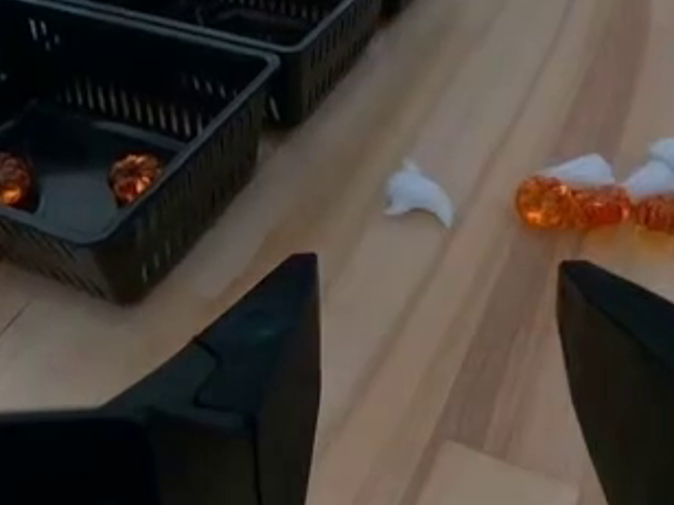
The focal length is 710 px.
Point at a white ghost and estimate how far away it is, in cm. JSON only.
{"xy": [412, 191], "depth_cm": 28.7}
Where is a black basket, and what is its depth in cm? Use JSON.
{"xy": [47, 81], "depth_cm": 33.7}
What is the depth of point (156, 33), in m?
0.29
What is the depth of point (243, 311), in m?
0.08
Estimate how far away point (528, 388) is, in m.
0.23
